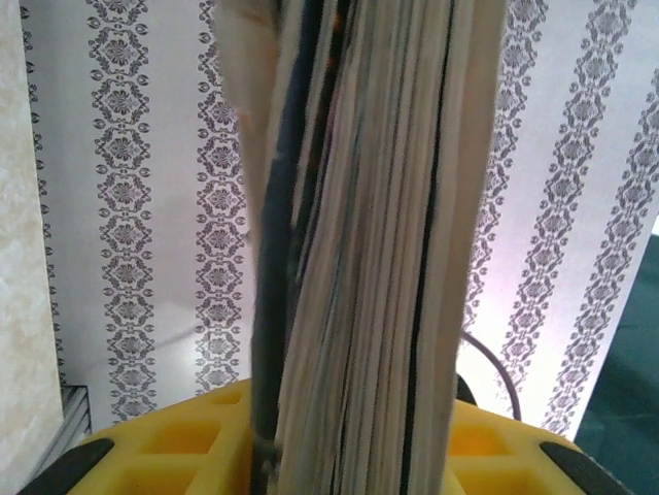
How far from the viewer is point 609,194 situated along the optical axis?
66.6 centimetres

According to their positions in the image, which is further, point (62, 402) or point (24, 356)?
point (62, 402)

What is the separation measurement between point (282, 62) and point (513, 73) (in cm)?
64.0

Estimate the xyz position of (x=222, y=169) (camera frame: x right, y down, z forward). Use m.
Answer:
(-0.140, -0.114, 0.569)

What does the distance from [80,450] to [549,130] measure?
70.9cm

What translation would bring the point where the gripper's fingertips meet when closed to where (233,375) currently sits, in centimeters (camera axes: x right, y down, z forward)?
(-14.9, 17.3, 57.8)

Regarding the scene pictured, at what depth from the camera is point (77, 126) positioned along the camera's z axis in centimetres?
52.3

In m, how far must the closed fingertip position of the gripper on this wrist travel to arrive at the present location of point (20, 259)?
0.478

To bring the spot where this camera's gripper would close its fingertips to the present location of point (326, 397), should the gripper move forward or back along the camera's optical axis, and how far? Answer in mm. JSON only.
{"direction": "back", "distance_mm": 36}

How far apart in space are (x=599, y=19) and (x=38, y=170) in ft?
2.651

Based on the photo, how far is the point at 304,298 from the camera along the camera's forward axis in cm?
5.7

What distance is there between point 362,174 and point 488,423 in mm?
49

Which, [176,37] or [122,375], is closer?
[176,37]

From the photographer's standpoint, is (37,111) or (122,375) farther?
(122,375)

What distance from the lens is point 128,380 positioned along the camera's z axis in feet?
2.118

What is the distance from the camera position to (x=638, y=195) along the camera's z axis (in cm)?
67.4

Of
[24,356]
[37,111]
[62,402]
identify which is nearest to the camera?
[24,356]

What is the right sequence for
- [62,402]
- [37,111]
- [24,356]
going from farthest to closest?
1. [62,402]
2. [37,111]
3. [24,356]

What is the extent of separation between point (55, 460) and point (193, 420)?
0.628 m

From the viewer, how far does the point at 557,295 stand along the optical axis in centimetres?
71.7

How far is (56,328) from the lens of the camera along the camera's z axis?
1.967ft

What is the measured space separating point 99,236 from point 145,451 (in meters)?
0.587

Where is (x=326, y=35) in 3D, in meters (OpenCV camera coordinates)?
(0.001, -0.029, 0.054)

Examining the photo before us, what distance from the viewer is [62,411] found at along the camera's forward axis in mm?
555

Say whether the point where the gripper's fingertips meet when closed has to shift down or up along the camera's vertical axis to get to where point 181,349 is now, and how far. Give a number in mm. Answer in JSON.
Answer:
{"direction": "down", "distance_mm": 122}

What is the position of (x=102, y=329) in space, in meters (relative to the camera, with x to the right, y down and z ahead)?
(-0.335, 0.119, 0.612)

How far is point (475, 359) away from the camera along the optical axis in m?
0.738
